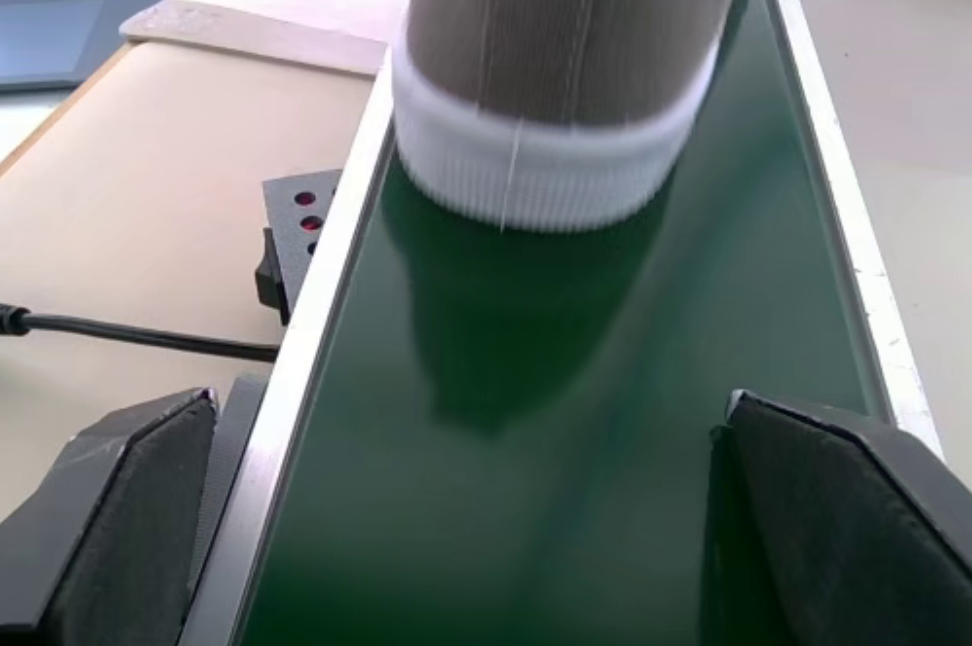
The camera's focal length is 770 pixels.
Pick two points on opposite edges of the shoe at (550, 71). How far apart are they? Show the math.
True span ≈ 5.0 cm
Endpoints: (392, 71), (711, 71)
Span in pixels = 711 - 392 = 319 px
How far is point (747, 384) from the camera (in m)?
0.108
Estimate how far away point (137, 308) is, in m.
0.217
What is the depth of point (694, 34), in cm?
11.2
